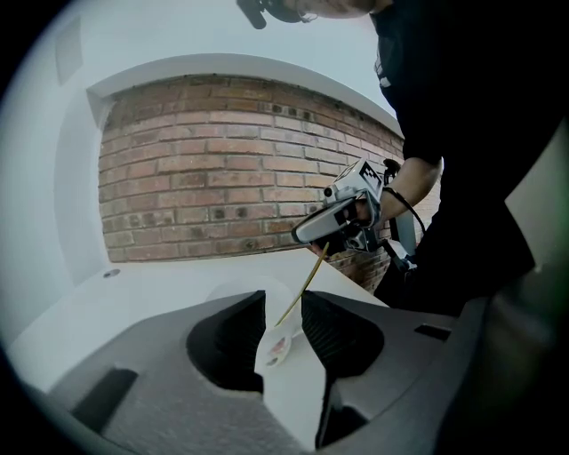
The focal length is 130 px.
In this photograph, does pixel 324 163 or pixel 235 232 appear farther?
pixel 324 163

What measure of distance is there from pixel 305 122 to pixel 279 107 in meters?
0.121

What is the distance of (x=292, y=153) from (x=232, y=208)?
30.6 centimetres

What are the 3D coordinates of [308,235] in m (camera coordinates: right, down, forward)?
(0.032, 0.014, 0.187)

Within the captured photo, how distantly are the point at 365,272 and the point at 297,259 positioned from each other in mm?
616

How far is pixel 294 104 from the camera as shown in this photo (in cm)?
45.0

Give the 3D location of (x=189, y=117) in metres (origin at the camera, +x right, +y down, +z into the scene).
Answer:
(-0.329, -0.373, 0.331)

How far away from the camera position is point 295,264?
42.5 cm

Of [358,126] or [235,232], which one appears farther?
[358,126]

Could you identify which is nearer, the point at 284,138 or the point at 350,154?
the point at 284,138

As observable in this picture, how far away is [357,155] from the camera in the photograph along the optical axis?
605 mm

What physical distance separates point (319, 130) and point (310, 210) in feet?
1.181

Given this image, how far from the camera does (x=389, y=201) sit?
0.776 feet

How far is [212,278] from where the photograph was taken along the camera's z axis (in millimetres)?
325

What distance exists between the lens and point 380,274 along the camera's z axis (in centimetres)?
86.5

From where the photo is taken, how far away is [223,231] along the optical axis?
0.440 metres

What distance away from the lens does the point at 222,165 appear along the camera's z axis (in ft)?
1.329
